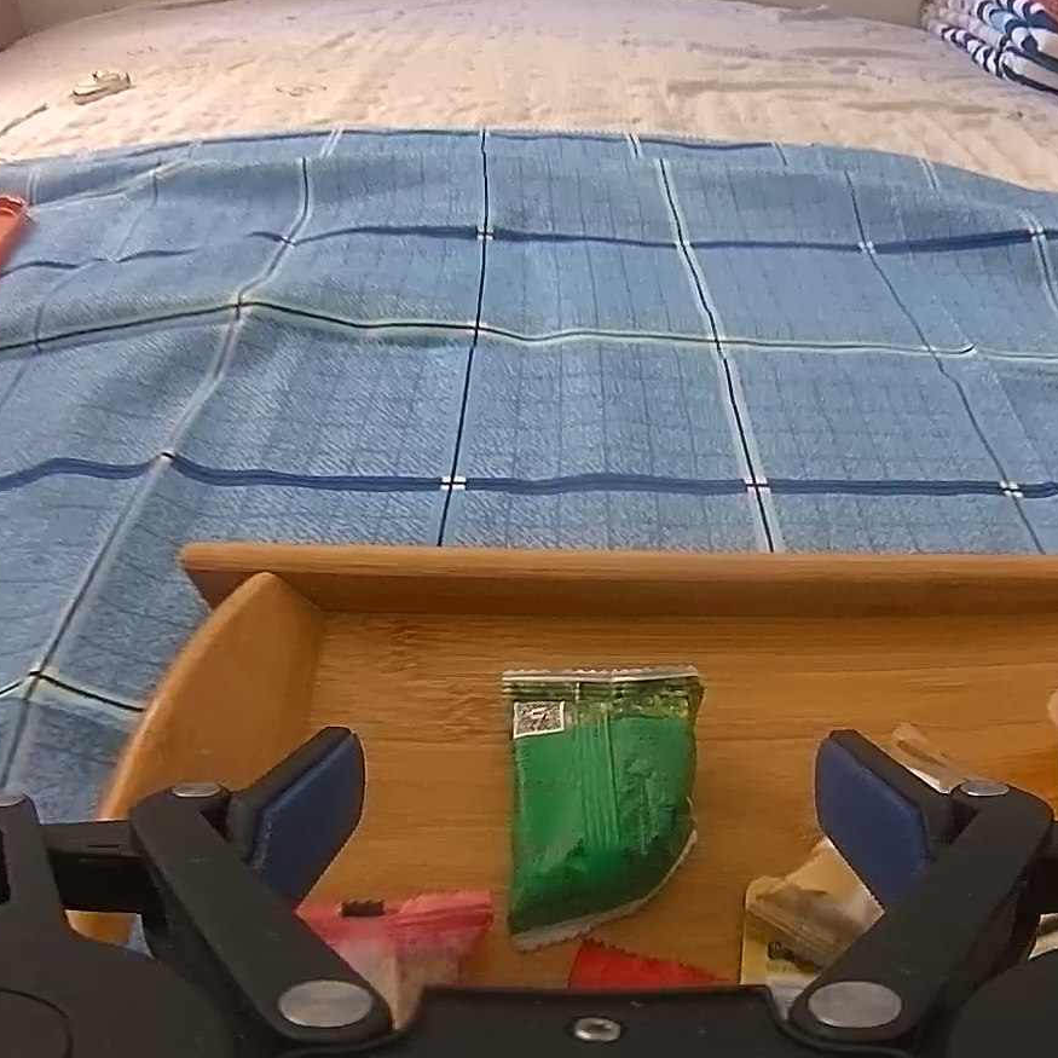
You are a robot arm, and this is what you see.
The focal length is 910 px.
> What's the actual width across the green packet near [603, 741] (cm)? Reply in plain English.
The breadth of the green packet near [603, 741] is about 4.0 cm.
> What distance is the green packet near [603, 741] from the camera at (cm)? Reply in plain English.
From the lens, the green packet near [603, 741] is about 20.7 cm away.
